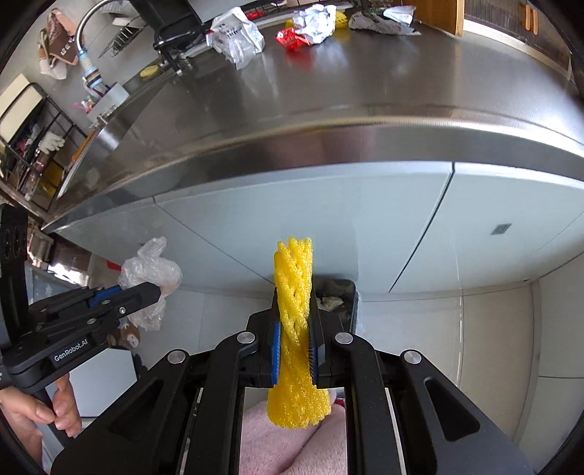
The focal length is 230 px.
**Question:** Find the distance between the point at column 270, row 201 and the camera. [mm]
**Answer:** 257 millimetres.

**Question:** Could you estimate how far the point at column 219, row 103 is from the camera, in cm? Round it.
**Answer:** 19 centimetres.

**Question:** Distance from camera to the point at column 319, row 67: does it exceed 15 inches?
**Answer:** No.

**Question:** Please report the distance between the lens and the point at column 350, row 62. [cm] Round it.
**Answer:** 16 centimetres.

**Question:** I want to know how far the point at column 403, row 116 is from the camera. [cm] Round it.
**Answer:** 11 centimetres.

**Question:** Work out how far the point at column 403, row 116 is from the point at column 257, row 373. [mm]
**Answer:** 157 millimetres.

